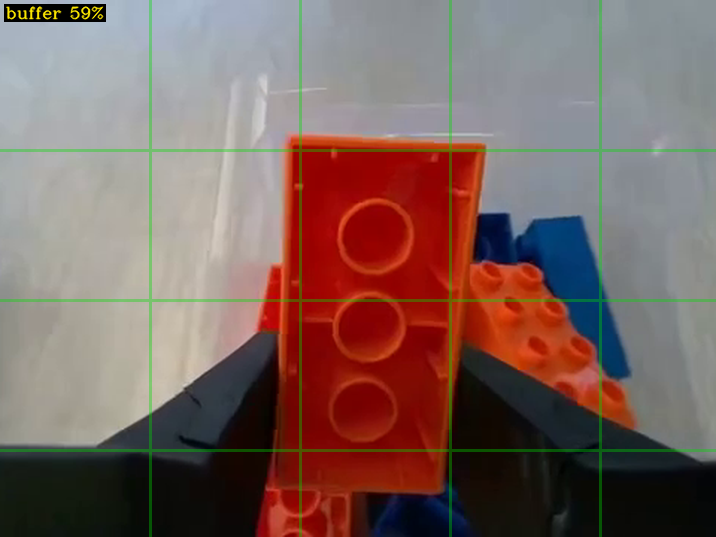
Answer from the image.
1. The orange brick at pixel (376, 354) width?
About 32mm
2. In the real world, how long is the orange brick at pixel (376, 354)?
About 63mm
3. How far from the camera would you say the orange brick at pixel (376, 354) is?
About 85mm
